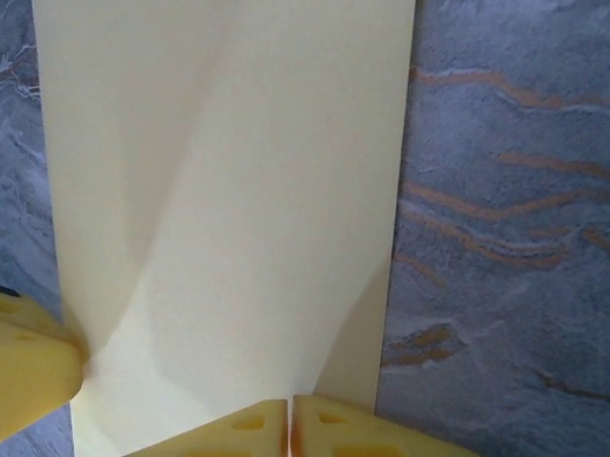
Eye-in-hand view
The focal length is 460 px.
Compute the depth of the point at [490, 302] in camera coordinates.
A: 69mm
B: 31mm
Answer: A
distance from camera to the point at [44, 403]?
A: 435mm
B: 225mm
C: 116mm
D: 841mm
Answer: C
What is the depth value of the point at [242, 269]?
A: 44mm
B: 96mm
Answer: B
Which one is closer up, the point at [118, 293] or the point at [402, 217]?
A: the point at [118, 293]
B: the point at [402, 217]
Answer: B
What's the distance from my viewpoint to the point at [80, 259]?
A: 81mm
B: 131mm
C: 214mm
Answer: B
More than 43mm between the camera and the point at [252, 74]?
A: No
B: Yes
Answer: B
